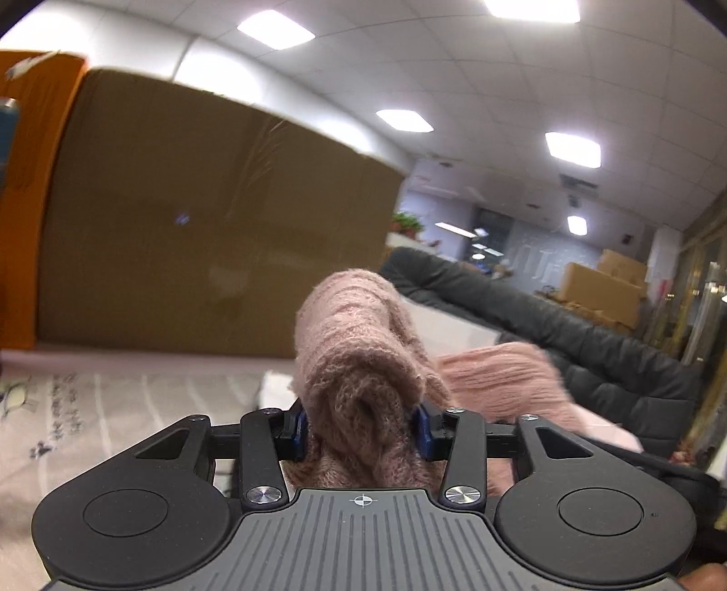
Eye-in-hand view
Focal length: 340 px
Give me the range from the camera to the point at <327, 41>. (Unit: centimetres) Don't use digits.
two hundred fifty-two centimetres
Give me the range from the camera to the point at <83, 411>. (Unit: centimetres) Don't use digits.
eighteen centimetres
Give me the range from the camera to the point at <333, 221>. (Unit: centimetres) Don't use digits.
forty-one centimetres
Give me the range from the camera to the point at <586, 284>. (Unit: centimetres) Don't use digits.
one hundred sixty-one centimetres
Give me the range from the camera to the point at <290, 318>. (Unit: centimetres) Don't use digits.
forty-two centimetres
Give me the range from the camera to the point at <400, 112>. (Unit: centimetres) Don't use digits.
three hundred ninety-four centimetres
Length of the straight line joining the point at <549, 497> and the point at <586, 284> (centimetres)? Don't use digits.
one hundred ninety-six centimetres
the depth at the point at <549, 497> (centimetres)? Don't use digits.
six centimetres
